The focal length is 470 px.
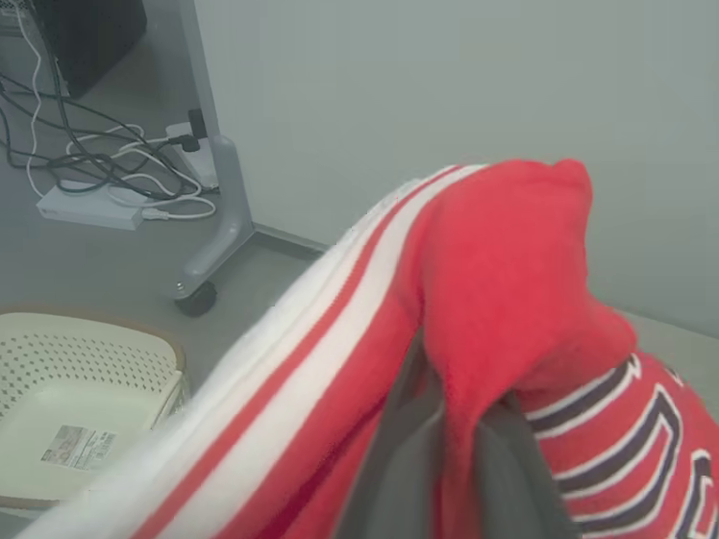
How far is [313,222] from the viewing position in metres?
0.848

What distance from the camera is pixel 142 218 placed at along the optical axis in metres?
0.935

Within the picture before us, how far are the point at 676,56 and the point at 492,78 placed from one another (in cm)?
20.1

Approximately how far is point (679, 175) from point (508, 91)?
23.4 cm

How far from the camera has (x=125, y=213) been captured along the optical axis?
93.1cm

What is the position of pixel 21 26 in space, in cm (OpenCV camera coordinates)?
(-60.7, -44.2, 96.2)

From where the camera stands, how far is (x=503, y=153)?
1.993 feet

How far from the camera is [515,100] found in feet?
1.813

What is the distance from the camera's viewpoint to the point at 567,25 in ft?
1.544

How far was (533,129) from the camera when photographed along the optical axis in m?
0.566

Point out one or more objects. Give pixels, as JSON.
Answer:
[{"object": "cream perforated basket", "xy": [28, 409]}, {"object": "garment", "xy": [508, 273]}]

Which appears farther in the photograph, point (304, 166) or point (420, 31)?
point (304, 166)

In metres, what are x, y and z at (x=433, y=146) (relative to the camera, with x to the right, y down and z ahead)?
(0.100, -0.169, 0.648)

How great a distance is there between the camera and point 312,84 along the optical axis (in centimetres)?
66.6

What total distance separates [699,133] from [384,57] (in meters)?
0.384

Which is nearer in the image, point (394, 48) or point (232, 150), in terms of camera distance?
point (394, 48)

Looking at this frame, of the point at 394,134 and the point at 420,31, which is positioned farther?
the point at 394,134

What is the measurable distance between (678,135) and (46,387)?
829mm
